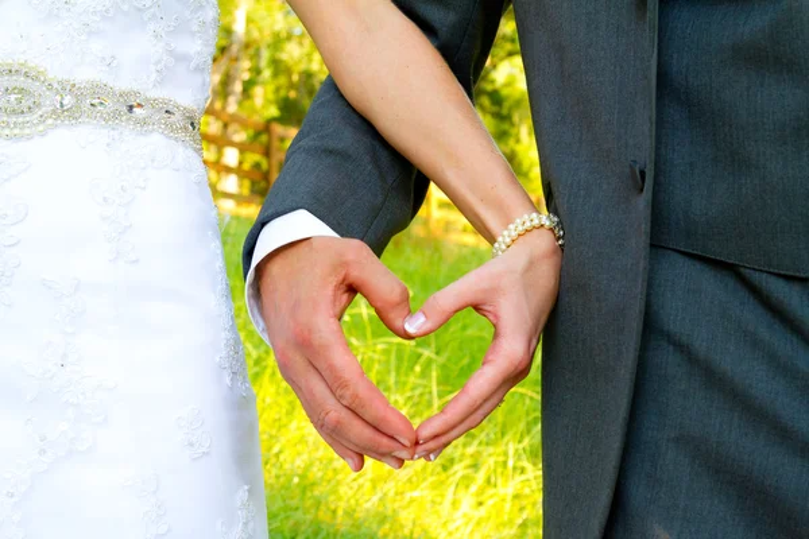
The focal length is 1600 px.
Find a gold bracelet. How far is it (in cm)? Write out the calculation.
Pixel: (529, 227)
Opposite edges: (495, 241), (558, 221)
Size in the image = sqrt((558 - 495)^2 + (241 - 221)^2) = 66 px
Physical size: about 4.9 cm
Distance from the camera = focal length * physical size / size in the image = 1600 * 4.9 / 66 = 118.8 cm
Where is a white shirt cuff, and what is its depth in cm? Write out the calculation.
Pixel: (274, 243)
Opposite edges: (247, 311), (304, 210)
Size in the image = sqrt((304 - 247)^2 + (311 - 210)^2) = 116 px
Physical size: about 8.5 cm
Distance from the camera = focal length * physical size / size in the image = 1600 * 8.5 / 116 = 117.2 cm
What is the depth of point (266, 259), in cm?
117.7
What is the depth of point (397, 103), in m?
1.219
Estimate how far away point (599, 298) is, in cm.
114.0
